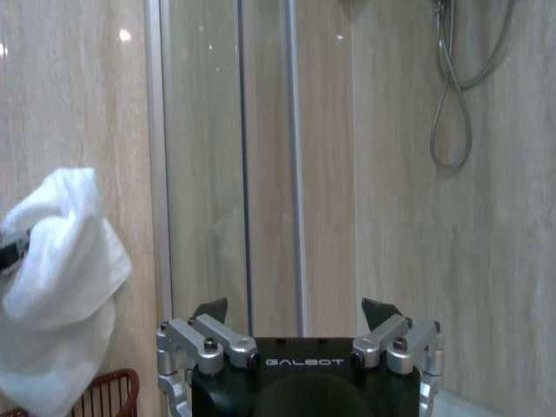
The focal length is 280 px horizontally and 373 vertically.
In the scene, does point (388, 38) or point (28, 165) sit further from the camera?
point (388, 38)

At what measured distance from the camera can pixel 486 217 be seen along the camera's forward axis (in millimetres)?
872

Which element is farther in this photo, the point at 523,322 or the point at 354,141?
the point at 354,141

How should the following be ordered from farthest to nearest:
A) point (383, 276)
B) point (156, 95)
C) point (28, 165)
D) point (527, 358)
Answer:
1. point (383, 276)
2. point (527, 358)
3. point (156, 95)
4. point (28, 165)

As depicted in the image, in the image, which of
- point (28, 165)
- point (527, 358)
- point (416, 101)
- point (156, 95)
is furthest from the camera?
point (416, 101)

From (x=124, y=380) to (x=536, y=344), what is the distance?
1106 millimetres

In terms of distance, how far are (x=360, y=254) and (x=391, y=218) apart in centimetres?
18.9

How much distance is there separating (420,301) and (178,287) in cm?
85.6

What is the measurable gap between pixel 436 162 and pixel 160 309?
947mm

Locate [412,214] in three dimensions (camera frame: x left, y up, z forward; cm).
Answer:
(-50.2, -0.1, 104.8)

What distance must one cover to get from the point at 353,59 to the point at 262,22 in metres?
0.921

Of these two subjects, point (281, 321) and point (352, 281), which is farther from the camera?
point (352, 281)

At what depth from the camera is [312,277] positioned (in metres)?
1.076

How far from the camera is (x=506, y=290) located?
0.838 meters

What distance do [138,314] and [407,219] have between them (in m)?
0.929

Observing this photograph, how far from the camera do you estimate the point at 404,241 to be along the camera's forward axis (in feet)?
3.522

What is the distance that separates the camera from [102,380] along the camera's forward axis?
64.1cm

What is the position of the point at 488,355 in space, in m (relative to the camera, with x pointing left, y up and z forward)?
(-0.666, -0.336, 0.877)

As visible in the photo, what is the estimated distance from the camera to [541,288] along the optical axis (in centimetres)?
77.8

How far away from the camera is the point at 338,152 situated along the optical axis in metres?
1.182

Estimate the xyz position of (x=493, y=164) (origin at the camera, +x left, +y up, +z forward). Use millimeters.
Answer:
(-664, 114, 856)

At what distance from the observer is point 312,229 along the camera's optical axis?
42.09 inches

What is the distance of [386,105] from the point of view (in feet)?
3.658
